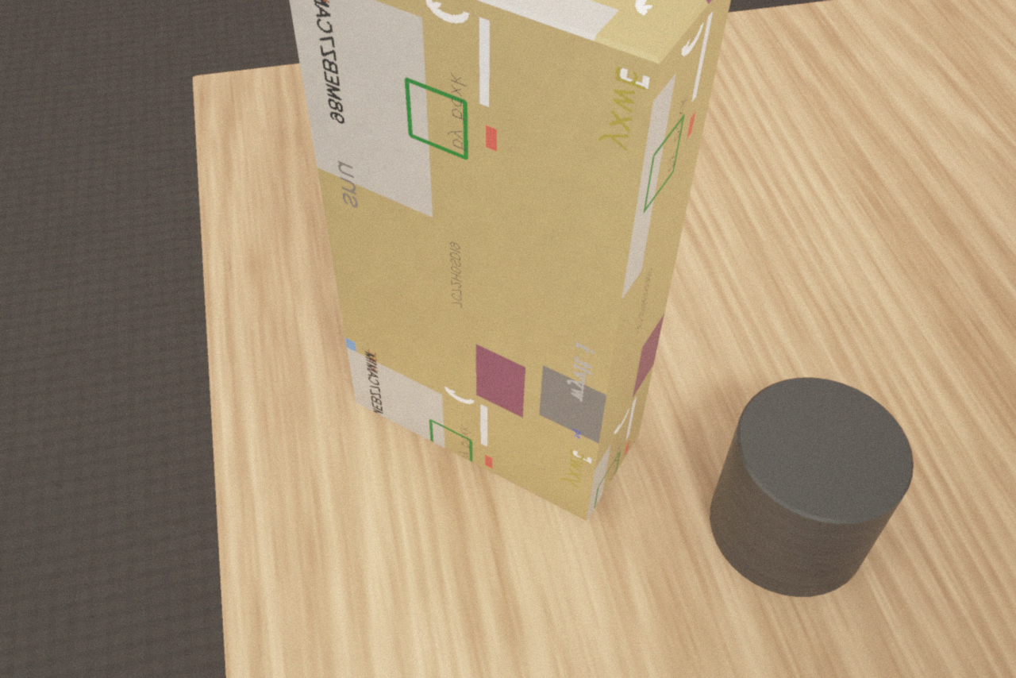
(1) Looking from the camera, how much further away is the spot at pixel (859, 160) than the spot at pixel (755, 547)?
A) 5 in B) 3 in C) 11 in
Solution: A
(2) The spot at pixel (668, 314) vs the cylinder at (808, 485): is the first one farther from the camera?
A) No B) Yes
Solution: B
(3) Which object lies further away from the lens, the spot at pixel (729, 92) or the spot at pixel (602, 390)?
A) the spot at pixel (602, 390) B) the spot at pixel (729, 92)
Solution: B
(4) Determine the distance from the cylinder at (808, 485) to the spot at pixel (755, 547). Roughly is fine.
Solution: 1 in
